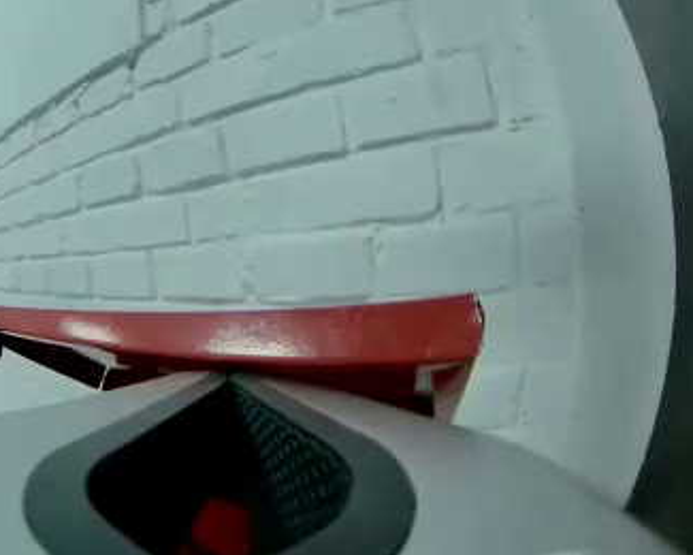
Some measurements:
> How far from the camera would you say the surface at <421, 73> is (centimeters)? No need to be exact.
Somewhere near 24 centimeters.
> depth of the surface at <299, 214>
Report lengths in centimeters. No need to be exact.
That's 28 centimeters.
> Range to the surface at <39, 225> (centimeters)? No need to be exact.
That's 34 centimeters.
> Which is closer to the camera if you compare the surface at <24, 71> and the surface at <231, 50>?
The surface at <231, 50> is closest.
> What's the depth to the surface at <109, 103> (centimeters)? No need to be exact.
28 centimeters from the camera.
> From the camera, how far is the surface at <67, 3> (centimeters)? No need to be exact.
The depth is 25 centimeters.
